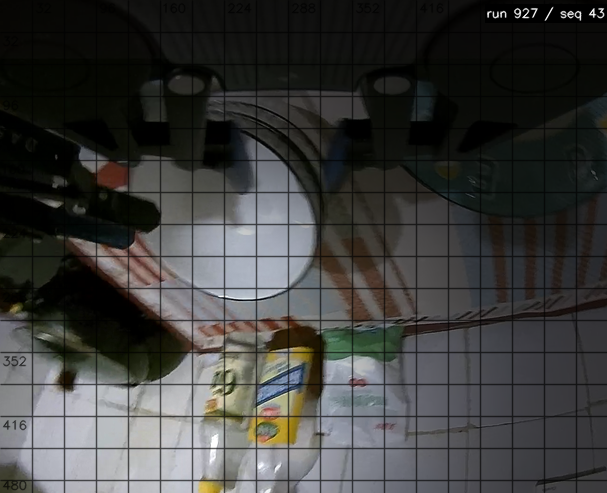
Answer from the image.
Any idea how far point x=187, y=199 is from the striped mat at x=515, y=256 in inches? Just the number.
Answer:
11.6
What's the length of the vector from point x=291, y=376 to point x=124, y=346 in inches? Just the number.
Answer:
11.1
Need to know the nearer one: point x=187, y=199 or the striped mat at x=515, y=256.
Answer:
point x=187, y=199
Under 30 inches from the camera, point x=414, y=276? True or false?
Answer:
true
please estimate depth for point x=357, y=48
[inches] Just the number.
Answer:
2.0
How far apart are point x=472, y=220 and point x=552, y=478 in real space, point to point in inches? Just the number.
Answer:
11.3
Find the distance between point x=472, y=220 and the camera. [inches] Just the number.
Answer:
11.0
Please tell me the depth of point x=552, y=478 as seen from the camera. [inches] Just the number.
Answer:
9.1
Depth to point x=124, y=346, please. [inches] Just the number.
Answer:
19.3
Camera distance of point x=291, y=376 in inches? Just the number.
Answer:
16.3
